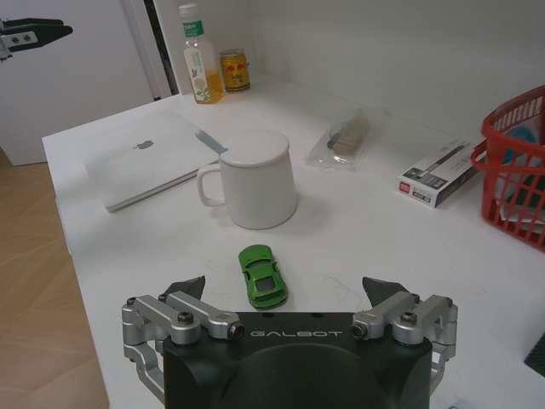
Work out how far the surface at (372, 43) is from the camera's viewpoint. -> approximately 23.4in
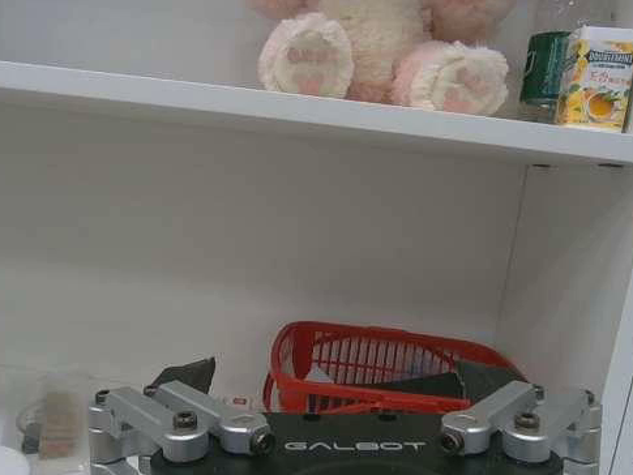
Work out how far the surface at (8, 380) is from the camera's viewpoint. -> approximately 23.9in
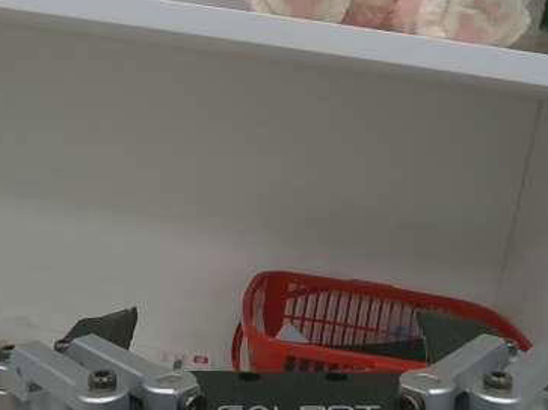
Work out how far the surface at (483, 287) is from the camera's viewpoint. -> approximately 24.5in
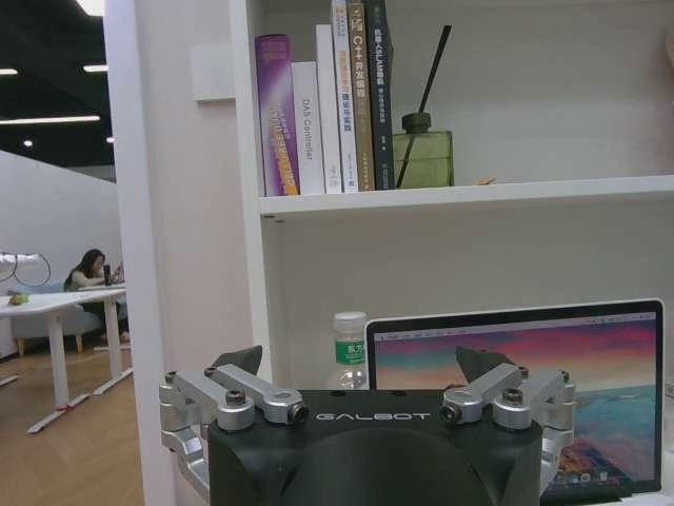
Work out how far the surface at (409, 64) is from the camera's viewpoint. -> approximately 27.2in
